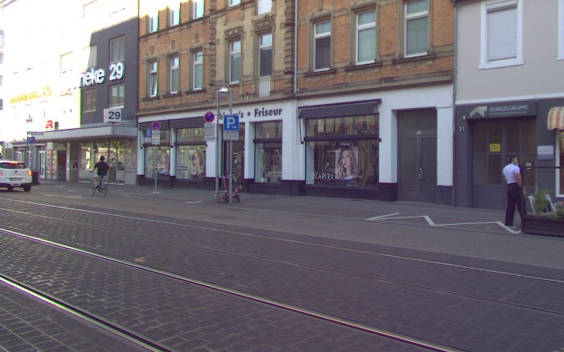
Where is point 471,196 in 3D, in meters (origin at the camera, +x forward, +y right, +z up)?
(16.70, 6.43, -0.67)

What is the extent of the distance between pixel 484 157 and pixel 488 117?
2003 mm

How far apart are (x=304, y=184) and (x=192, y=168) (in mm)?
9027

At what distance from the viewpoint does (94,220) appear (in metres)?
12.5

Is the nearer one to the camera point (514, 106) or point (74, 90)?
point (514, 106)

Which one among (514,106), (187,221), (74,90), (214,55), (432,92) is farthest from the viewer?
(74,90)

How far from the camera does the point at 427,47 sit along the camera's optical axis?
17.5m

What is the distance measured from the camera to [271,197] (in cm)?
2146

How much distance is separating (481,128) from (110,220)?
12.6m

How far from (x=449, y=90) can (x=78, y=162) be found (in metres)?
29.3

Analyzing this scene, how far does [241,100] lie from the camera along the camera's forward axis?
79.0 ft

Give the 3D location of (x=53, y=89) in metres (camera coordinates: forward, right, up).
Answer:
(40.81, -17.94, 6.69)

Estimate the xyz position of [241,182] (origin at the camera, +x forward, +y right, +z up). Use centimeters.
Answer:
(2493, -195, -29)

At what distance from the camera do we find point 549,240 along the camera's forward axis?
10.1m

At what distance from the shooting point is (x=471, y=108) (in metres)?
16.2

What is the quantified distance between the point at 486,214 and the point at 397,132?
532 centimetres

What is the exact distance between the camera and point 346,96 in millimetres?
20031

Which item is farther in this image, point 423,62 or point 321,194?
point 321,194

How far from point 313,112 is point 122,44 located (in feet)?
57.9

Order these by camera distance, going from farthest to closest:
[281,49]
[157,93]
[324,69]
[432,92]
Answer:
1. [157,93]
2. [281,49]
3. [324,69]
4. [432,92]

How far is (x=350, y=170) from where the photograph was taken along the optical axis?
20.6 meters

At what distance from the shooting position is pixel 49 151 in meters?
41.3

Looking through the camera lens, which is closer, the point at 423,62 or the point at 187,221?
the point at 187,221
